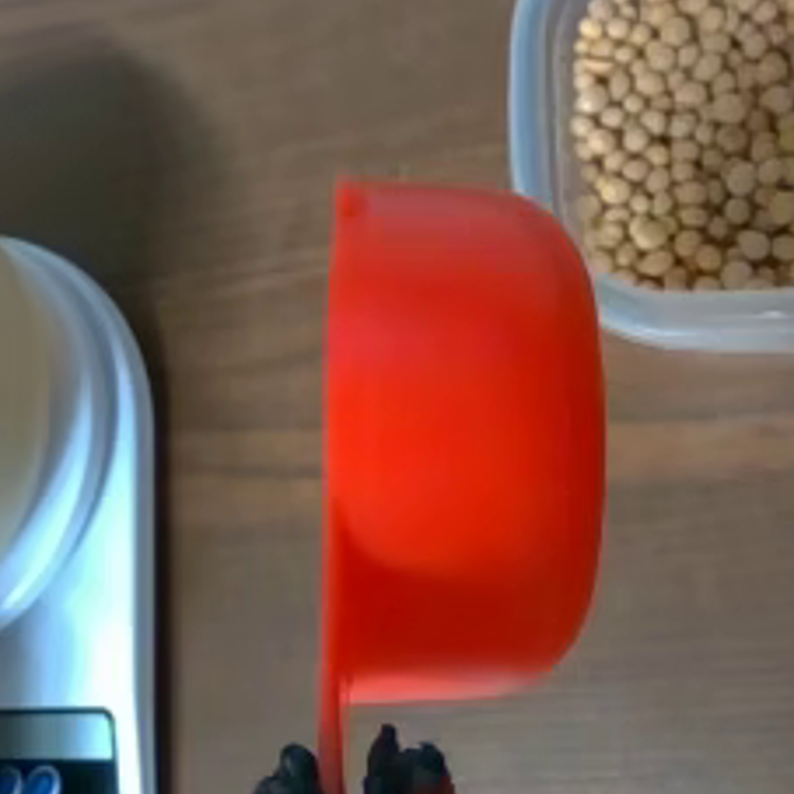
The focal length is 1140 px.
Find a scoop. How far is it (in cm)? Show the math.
Position in the image: (463, 334)
Edge pixels: (460, 699), (467, 188)
Apparent size = √((467 − 460)² + (699 − 188)²) = 511 px
Actual size ≈ 4.7 cm
Depth = focal length × actual size / apparent size = 1140 × 4.7 / 511 = 10.5 cm
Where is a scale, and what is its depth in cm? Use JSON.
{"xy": [29, 676], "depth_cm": 35.2}
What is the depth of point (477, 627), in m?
0.096
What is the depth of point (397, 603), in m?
0.094
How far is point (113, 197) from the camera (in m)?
0.401
